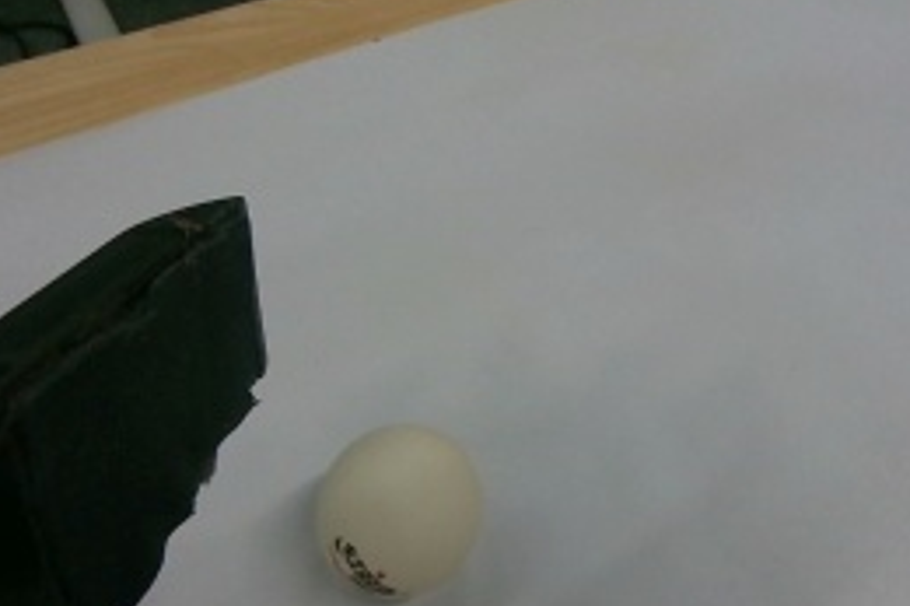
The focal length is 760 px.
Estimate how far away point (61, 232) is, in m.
0.27
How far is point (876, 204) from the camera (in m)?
0.31
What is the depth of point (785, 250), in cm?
29.1
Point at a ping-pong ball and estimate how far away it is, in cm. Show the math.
Location: (397, 509)
Opposite edges: (326, 476), (470, 548)
Span in the image = sqrt((470 - 326)^2 + (548 - 476)^2) = 161 px
Real span: about 3.8 cm
Distance = focal length * real span / span in the image = 760 * 3.8 / 161 = 17.9 cm
